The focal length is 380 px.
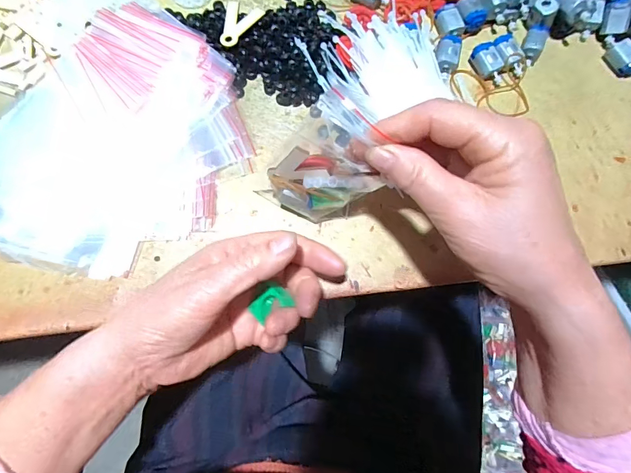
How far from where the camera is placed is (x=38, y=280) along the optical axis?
279 mm

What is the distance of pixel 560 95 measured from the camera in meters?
0.334

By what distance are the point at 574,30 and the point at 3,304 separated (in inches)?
20.52

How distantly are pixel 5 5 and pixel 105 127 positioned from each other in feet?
0.506

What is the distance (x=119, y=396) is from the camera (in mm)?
218

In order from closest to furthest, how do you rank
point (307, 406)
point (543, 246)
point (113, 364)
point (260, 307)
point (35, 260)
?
point (543, 246), point (113, 364), point (260, 307), point (35, 260), point (307, 406)

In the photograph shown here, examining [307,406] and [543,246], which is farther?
[307,406]

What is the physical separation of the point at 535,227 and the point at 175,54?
28.3 cm

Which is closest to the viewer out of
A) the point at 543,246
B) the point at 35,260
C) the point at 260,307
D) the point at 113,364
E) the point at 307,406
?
the point at 543,246

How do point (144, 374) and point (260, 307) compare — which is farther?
point (260, 307)

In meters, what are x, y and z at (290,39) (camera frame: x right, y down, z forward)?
(-0.021, -0.164, 0.311)

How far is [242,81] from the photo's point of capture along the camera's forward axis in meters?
0.316

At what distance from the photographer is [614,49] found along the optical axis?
1.101 feet

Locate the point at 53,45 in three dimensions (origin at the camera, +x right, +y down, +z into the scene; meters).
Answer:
(-0.219, -0.159, 0.303)

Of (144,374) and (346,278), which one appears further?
(346,278)

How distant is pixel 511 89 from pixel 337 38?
0.155 meters

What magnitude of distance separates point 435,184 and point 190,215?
185mm

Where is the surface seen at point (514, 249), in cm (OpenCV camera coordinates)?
(9.1, 0.6, 18.0)

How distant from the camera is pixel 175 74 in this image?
29.9cm

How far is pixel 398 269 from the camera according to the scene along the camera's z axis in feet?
0.966

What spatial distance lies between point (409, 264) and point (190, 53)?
24.2 cm

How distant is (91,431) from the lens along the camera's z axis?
0.225 m

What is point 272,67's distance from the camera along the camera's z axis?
1.023 ft
